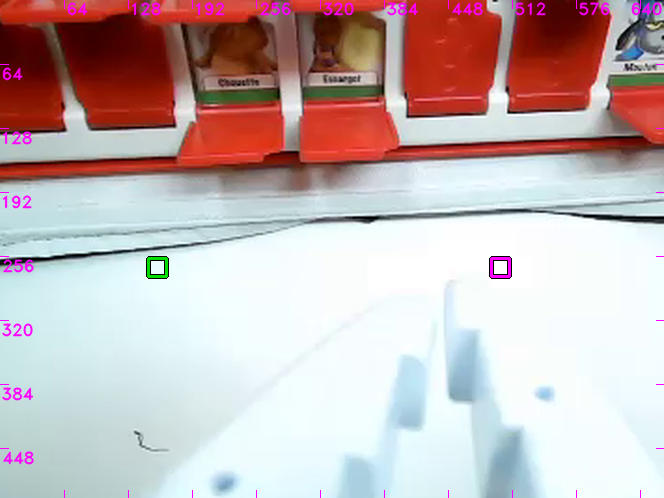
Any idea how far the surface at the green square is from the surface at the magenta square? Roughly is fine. 12 centimeters.
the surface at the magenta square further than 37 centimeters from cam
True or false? False.
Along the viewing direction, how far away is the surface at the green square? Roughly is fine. 23 centimeters.
